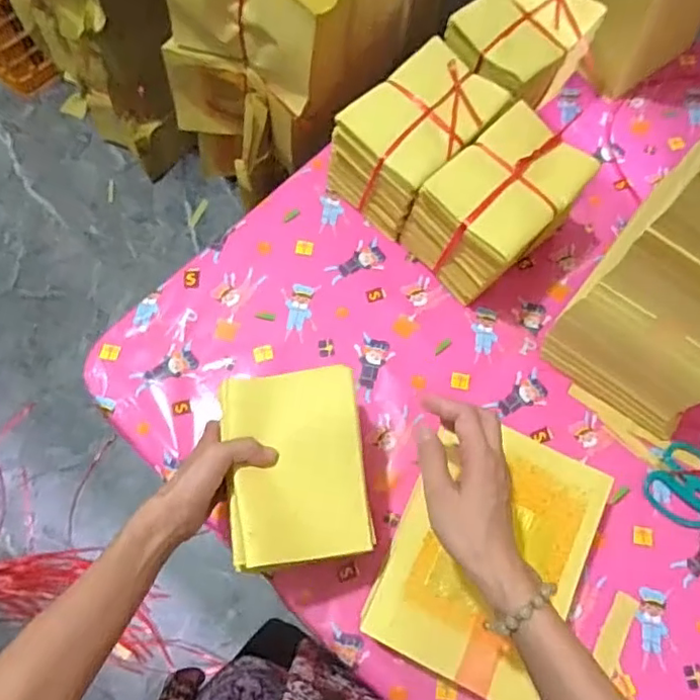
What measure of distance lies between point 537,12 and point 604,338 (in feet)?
1.350

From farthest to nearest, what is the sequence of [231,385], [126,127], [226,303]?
[126,127] > [226,303] > [231,385]

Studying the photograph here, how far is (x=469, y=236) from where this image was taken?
615 mm

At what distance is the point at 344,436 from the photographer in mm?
525

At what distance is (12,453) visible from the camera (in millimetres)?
1352

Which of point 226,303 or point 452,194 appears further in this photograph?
point 226,303

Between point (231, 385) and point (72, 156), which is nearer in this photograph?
point (231, 385)

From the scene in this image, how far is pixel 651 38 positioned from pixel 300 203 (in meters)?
0.503

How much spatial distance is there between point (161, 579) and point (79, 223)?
2.987ft

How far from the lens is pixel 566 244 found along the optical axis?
2.472 feet

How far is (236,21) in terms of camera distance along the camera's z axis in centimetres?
76.4

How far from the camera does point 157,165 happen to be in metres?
1.571

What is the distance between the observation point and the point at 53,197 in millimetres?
1568

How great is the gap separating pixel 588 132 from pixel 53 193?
135.0 centimetres

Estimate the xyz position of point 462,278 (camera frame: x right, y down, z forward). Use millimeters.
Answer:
(128, -81, 677)

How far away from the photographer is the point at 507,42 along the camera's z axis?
0.691 m

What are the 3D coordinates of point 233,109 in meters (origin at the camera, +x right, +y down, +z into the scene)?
(-0.175, -0.360, 0.895)

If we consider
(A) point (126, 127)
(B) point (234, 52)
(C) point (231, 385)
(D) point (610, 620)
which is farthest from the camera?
(A) point (126, 127)

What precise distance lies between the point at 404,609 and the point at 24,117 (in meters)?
1.675

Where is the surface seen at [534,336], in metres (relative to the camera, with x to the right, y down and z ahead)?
(0.220, -0.016, 0.712)

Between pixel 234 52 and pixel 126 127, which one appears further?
pixel 126 127

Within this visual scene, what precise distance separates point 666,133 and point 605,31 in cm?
16.5

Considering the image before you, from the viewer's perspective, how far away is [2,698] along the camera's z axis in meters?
0.344
